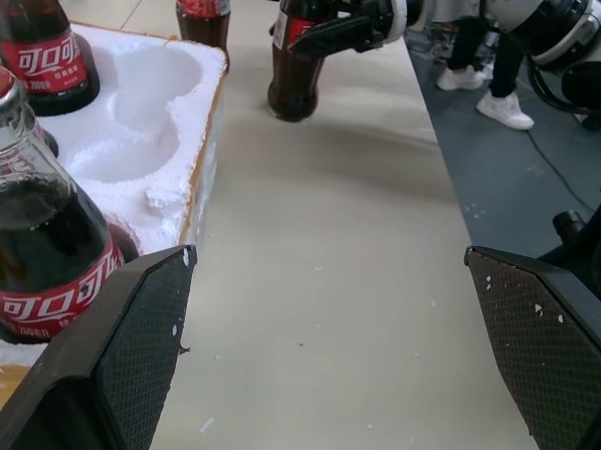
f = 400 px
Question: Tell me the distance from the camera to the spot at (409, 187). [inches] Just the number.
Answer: 15.1

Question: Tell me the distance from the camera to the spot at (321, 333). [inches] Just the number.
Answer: 10.6

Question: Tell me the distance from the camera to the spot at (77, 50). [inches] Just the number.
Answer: 10.4

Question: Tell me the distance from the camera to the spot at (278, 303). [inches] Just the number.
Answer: 11.0

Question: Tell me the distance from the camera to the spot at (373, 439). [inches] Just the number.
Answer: 9.1

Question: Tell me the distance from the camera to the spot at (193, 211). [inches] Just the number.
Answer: 8.4

